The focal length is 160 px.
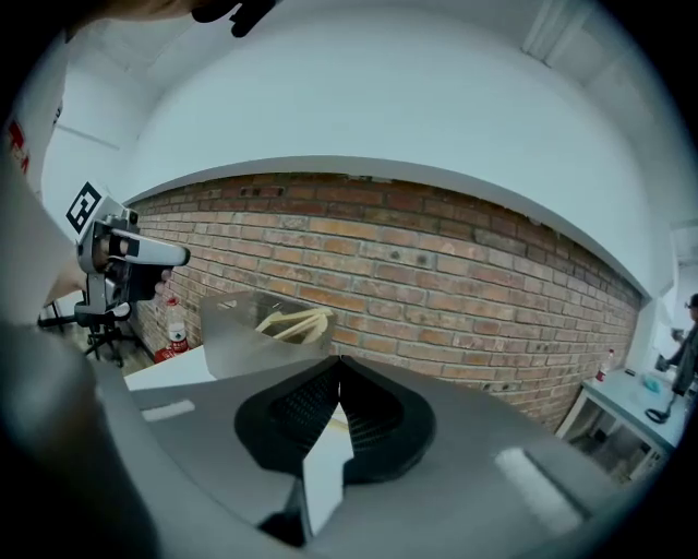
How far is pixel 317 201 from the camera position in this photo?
53.8cm

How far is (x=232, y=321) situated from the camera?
0.31 meters

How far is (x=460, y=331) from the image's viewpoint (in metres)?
0.46

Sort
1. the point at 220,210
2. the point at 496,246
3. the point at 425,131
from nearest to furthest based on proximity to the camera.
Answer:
the point at 425,131 → the point at 496,246 → the point at 220,210

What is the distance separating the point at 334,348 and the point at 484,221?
672 millimetres

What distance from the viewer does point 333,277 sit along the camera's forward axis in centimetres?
53.6

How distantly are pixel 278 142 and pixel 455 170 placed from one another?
512mm

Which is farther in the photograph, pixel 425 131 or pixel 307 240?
pixel 307 240

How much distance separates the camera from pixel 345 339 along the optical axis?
1.750 ft

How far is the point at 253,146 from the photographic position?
1.399 feet

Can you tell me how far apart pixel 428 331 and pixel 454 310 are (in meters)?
0.11

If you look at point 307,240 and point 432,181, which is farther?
point 307,240

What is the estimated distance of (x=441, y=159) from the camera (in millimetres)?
333

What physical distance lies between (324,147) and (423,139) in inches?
10.56

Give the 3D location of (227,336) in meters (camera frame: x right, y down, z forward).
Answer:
(-0.277, 0.145, 0.324)

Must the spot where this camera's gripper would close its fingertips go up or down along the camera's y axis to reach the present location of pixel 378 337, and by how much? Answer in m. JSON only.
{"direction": "down", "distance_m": 0.153}

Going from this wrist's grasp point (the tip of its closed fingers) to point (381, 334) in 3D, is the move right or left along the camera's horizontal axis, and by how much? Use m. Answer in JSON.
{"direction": "right", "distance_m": 0.122}

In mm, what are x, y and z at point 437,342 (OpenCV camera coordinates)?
(303, 222, 479)

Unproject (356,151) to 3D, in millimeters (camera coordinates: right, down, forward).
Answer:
(27, -323, 370)

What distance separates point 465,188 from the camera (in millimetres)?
382

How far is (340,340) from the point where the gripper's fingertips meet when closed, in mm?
462

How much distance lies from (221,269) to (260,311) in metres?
0.27

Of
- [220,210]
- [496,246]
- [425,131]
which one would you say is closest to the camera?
[425,131]

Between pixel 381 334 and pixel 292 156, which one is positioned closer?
pixel 292 156

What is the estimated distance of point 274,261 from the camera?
575mm

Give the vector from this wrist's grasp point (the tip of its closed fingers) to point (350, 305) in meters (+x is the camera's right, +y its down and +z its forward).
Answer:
(0.023, 0.045, 0.420)

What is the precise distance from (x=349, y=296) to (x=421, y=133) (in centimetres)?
52.2
